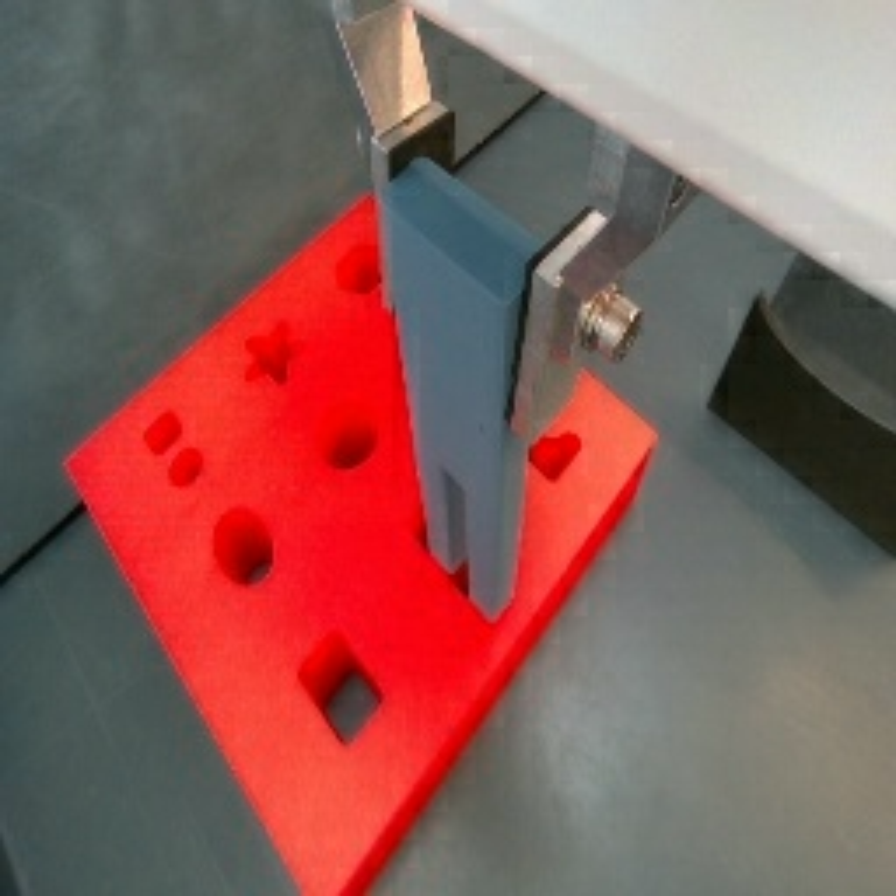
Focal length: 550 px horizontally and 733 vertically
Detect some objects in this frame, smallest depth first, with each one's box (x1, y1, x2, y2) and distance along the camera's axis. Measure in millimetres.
1. red board with holes: [70, 200, 654, 896]; 280 mm
2. black curved object: [710, 259, 896, 553]; 285 mm

